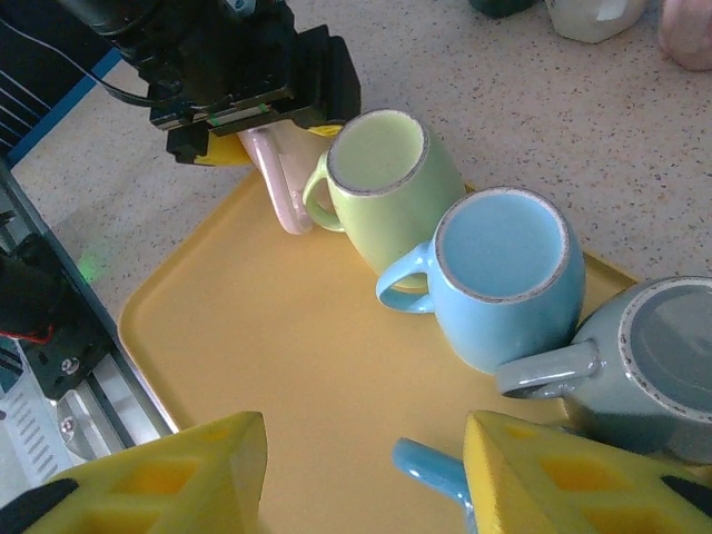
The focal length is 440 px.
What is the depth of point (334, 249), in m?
0.339
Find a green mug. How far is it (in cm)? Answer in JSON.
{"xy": [391, 184], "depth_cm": 22.0}
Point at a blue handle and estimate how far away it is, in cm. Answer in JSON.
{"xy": [428, 465], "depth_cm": 19.2}
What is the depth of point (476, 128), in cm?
34.4
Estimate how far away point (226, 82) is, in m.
0.230
